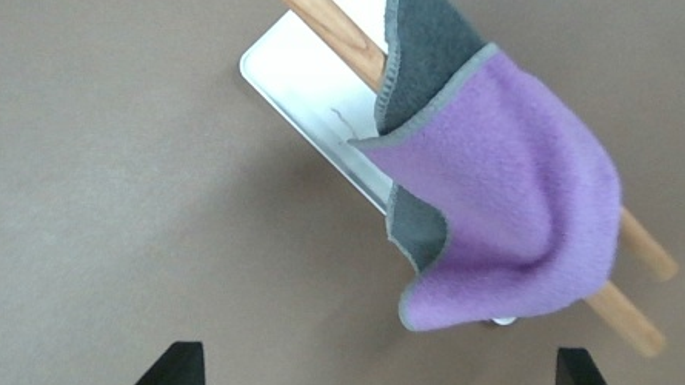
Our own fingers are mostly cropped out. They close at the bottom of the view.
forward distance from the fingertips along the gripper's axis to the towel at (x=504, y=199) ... 10 cm
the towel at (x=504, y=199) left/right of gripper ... right
